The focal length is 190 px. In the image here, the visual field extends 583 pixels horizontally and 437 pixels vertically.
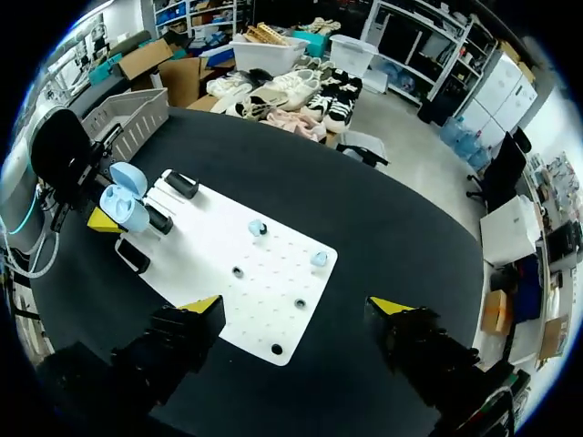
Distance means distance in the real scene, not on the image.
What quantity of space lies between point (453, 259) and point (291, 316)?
0.317 metres

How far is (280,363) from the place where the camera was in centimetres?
18.0

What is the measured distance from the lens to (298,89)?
0.683 m

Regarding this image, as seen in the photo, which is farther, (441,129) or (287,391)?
(441,129)

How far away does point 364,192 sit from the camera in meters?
0.293

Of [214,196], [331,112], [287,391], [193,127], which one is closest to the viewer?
[287,391]

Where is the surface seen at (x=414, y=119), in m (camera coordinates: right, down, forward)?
(1.560, -1.427, 1.857)

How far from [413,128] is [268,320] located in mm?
2462

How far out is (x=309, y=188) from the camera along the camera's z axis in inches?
11.07

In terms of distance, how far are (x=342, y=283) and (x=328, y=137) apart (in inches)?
24.31

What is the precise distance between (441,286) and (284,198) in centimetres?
30.2

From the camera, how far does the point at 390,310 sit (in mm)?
77

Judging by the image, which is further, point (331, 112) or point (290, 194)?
point (331, 112)

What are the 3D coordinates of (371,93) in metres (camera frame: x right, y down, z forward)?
(1.000, -1.793, 1.935)

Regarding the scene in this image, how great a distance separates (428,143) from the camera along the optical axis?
169.0cm

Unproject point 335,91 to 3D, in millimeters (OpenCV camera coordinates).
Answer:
(181, -621, 694)

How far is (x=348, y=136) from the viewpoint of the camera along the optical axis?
4.621 ft

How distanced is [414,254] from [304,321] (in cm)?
20.2

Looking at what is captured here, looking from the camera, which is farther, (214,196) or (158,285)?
(214,196)

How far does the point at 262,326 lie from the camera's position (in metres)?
0.195

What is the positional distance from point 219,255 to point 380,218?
0.236m

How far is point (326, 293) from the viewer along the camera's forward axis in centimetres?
22.6

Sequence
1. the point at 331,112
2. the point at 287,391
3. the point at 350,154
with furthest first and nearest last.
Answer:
1. the point at 350,154
2. the point at 331,112
3. the point at 287,391
